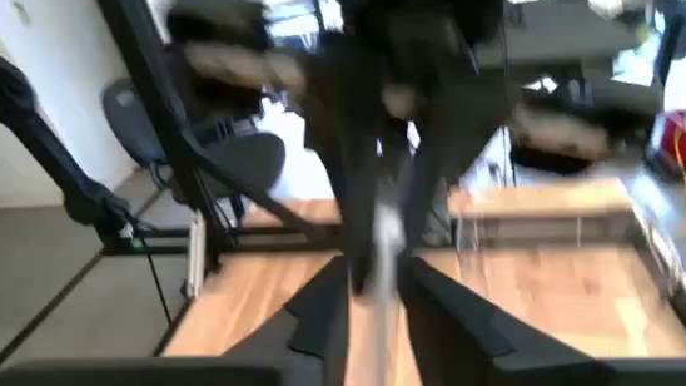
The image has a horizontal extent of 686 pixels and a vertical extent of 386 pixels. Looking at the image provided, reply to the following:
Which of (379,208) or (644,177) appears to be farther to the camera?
(644,177)

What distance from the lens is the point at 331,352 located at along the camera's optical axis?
66 millimetres

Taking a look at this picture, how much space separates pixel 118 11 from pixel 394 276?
0.612 metres

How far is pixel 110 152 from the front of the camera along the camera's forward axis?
289.0 centimetres

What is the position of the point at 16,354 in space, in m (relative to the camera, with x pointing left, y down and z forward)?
(1.405, 0.693, 1.696)

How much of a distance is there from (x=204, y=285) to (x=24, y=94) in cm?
42.2

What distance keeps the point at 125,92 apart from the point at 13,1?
1584mm

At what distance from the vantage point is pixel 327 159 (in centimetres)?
16.6

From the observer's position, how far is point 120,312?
1.808m

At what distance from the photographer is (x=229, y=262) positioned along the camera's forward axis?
2.543 feet

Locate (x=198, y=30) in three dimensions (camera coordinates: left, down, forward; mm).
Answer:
(56, -63, 157)

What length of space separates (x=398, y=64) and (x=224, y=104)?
77mm

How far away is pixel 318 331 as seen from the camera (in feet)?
0.212

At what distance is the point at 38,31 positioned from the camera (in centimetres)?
241.7

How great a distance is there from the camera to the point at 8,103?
61.4 centimetres

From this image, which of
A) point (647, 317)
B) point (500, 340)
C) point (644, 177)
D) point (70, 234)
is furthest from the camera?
point (70, 234)

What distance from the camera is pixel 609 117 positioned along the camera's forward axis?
6.30 inches

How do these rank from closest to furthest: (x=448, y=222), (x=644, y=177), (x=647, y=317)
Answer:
(x=647, y=317), (x=448, y=222), (x=644, y=177)

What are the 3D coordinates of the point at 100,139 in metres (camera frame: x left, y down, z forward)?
(1.700, -0.373, 2.814)

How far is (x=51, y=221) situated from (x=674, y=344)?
324.8 centimetres

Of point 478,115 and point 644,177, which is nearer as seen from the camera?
point 478,115

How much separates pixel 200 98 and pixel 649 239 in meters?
0.700

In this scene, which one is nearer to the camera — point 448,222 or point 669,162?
point 448,222
